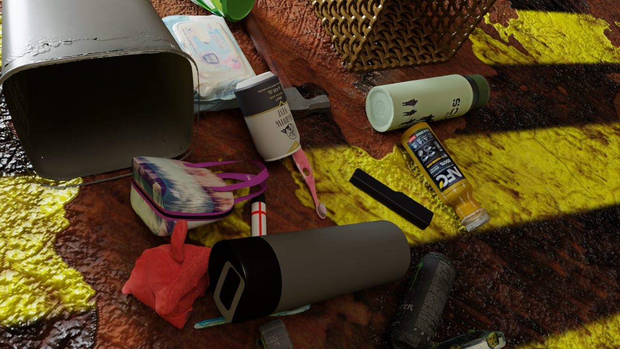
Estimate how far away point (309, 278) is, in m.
0.470
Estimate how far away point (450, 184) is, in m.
0.678
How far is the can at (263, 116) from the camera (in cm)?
62.8
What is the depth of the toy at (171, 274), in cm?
47.5
